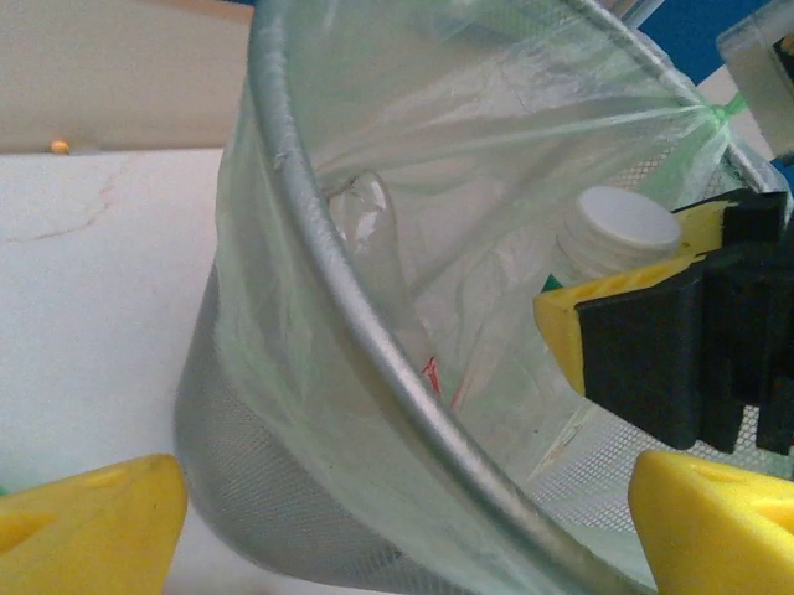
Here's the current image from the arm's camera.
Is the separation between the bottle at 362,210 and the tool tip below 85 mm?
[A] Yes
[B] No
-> [B] No
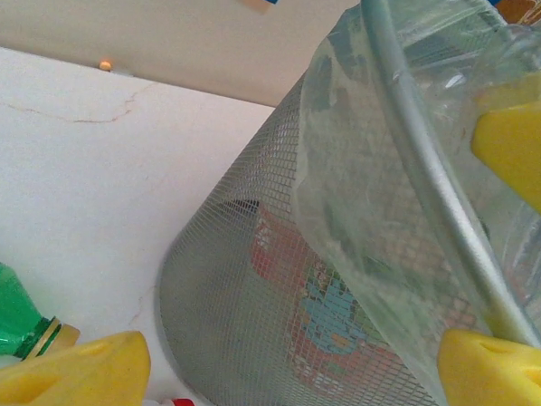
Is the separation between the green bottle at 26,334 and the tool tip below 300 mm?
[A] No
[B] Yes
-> [B] Yes
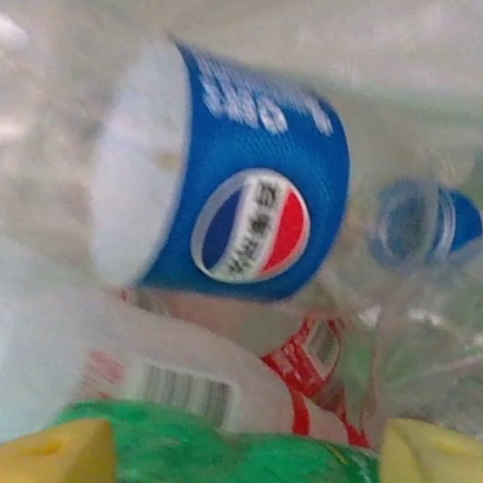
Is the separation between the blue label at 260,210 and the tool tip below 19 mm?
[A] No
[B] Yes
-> [A] No
